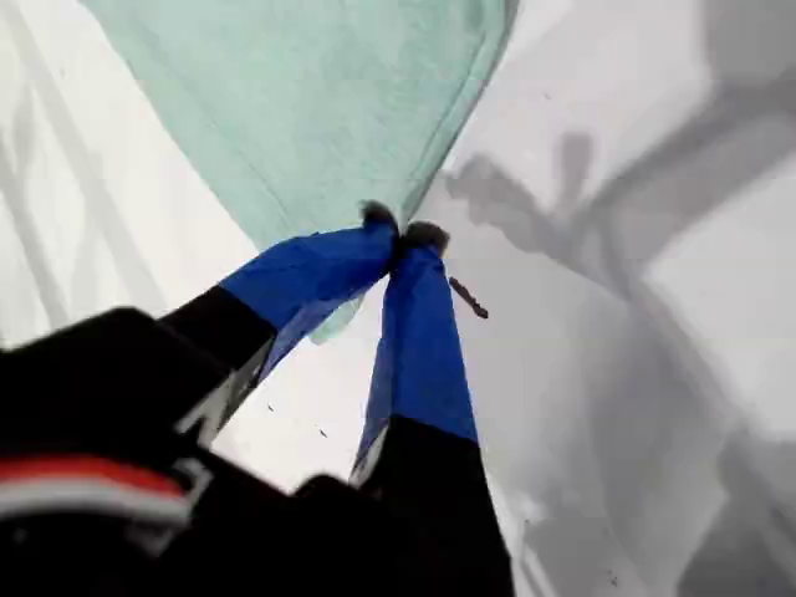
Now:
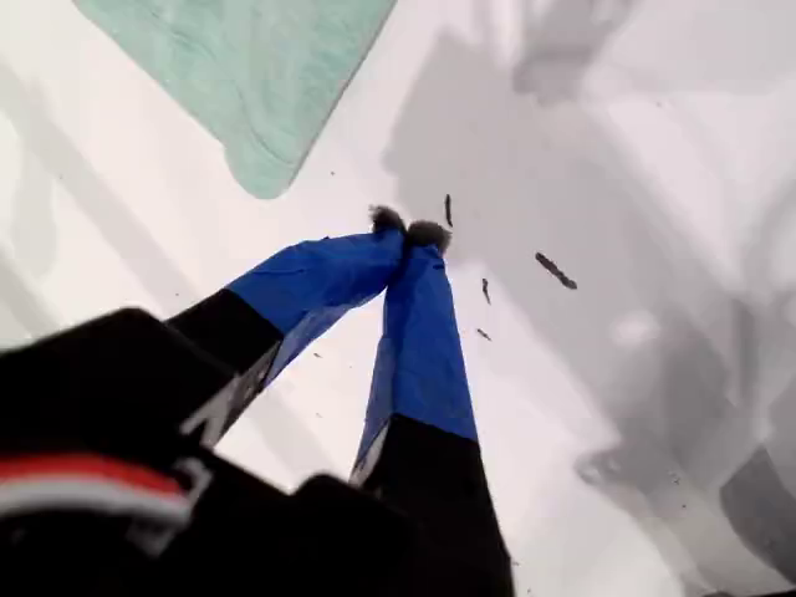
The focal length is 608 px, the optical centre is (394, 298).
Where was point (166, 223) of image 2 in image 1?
[152, 281]
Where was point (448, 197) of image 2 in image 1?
hidden
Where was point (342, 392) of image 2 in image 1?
[285, 458]
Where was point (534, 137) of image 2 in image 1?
[440, 176]
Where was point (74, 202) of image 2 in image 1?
[88, 264]
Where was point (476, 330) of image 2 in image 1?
hidden
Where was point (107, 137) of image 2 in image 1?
[114, 202]
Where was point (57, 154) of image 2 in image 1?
[79, 221]
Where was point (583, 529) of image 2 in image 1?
out of view
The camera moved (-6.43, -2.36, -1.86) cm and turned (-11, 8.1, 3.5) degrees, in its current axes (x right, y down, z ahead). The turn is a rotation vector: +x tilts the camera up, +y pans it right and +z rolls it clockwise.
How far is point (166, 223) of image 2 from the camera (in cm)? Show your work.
Match in image 1: (152, 281)
Lens distortion: small
With the camera's turn undone = (152, 281) rotated by (11, -8.1, -3.5) degrees = (34, 176)
Shift in x = 34 - 166 = -132 px
Pixels from centre = 34 - 394 = -360 px
Depth = (focal length * move right - pixels from centre * move ahead) / shift = (608 * (-6.43) - (-360) * (-1.86)) / (-132) = (-3909.44 - 669.6) / (-132) = -4579.04 / (-132) = 34.7 cm
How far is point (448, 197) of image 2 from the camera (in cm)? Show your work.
Match in image 1: hidden, so can't triangulate
Depth ≈ 23.6 cm
